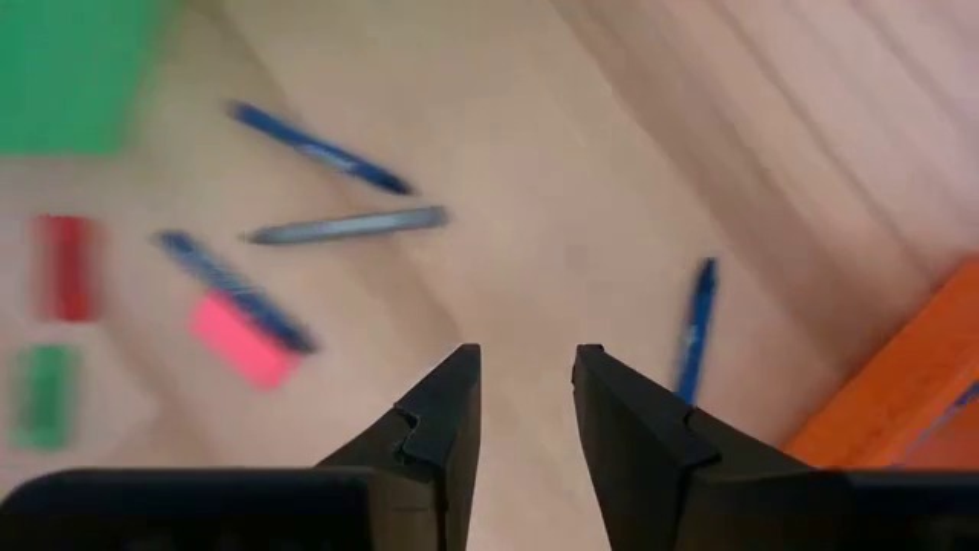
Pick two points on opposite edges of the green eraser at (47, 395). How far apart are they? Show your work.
Actual size ≈ 5.0 cm
Edge pixels: (45, 448), (49, 344)
Size in the image = √((49 - 45)² + (448 - 344)²) = 104 px
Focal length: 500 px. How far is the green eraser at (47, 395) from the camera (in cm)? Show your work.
Distance = focal length · actual size / size in the image = 500 · 5.0 / 104 = 24.0 cm
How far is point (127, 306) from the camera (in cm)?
23.1
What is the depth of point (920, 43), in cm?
18.6
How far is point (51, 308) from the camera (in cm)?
23.4
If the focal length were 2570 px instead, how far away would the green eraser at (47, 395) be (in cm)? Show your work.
Distance = focal length · actual size / size in the image = 2570 · 5.0 / 104 = 123.6 cm
